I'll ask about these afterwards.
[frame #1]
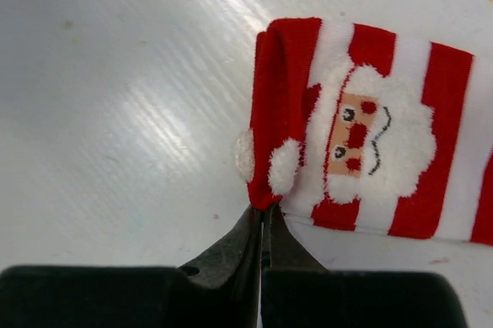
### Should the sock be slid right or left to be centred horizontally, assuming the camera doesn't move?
Left.

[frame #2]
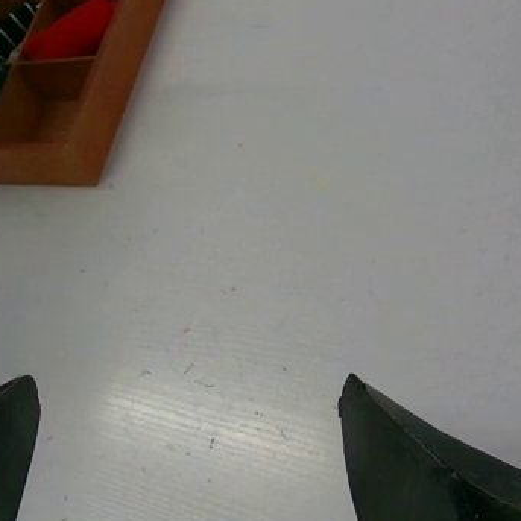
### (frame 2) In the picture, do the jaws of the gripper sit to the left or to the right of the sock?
Right.

